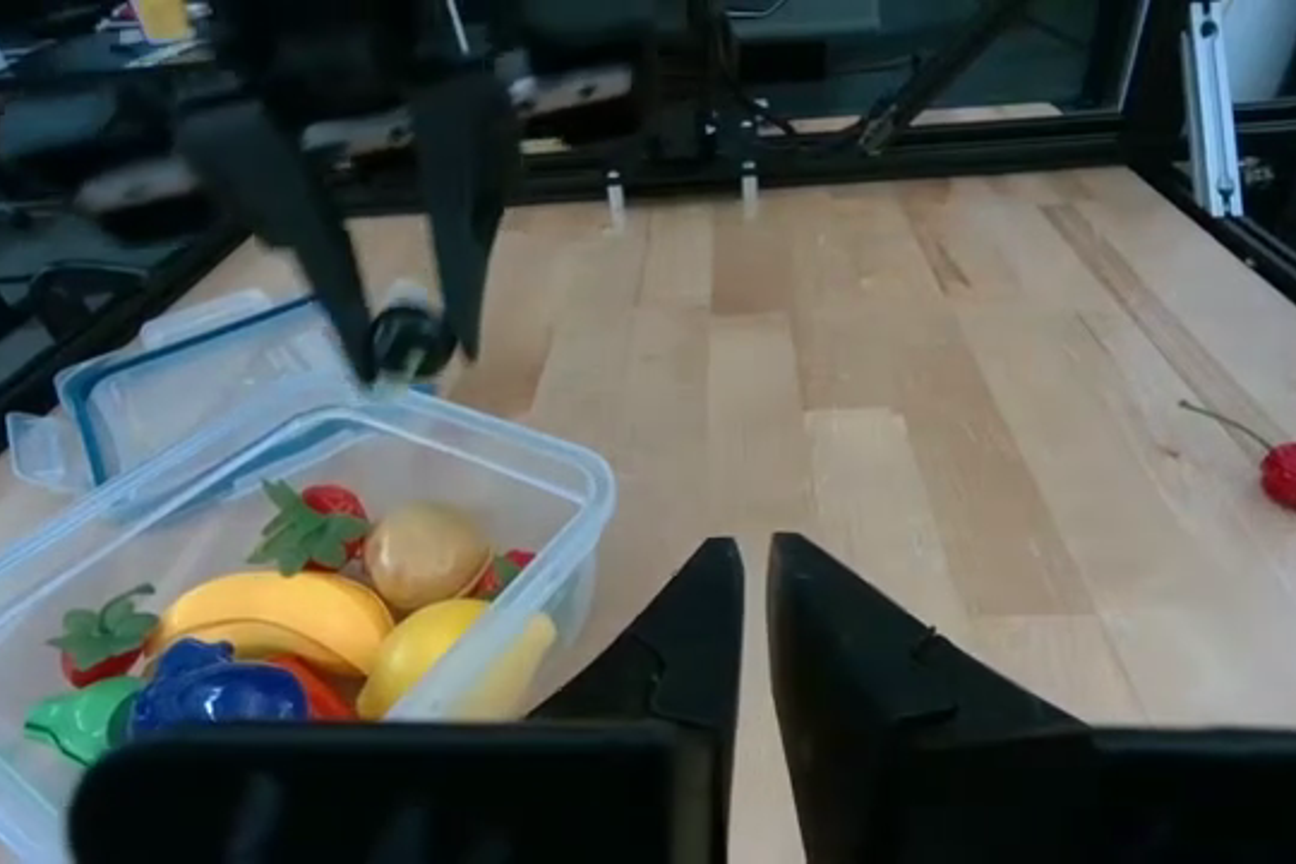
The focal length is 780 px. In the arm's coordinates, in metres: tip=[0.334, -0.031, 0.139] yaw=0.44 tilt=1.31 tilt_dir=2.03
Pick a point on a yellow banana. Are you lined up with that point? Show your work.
Yellow banana: pixel (272, 615)
Going straight down, the gripper lands: below the image
Error right in the image ≈ -0.156 m
Error up in the image ≈ 0.099 m
Image right, in the arm's axes = (cos(yaw), sin(yaw)) = (cos(0.44), sin(0.44)) = (0.905, 0.426)
Image up, in the arm's axes = (-sin(yaw), cos(yaw)) = (-0.426, 0.905)
Move = error right × image right + error up × image up = -0.156 × (0.905, 0.426) + 0.099 × (-0.426, 0.905) = (-0.183, 0.023) m
Target = tip + move = (0.334, -0.031) + (-0.183, 0.023) = (0.151, -0.008) m
Length of the move = √((-0.183)² + 0.023²) = 0.184 m
Lined up (within 0.02 m)? 0.184 ≥ 0.02, so no
